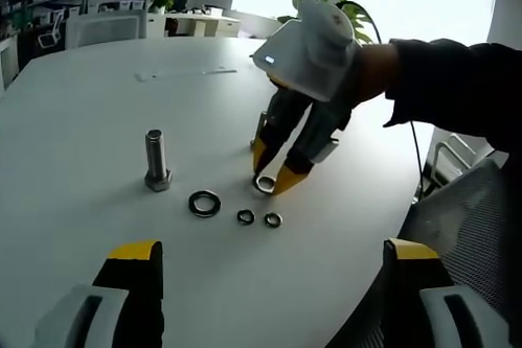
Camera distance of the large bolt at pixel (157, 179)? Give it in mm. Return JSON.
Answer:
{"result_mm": 217}
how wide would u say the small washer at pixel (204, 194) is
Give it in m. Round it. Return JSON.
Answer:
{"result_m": 0.03}
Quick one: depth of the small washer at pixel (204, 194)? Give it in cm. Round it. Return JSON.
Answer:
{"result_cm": 23}
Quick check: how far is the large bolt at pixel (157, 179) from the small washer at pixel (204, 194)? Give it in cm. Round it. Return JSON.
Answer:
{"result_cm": 6}
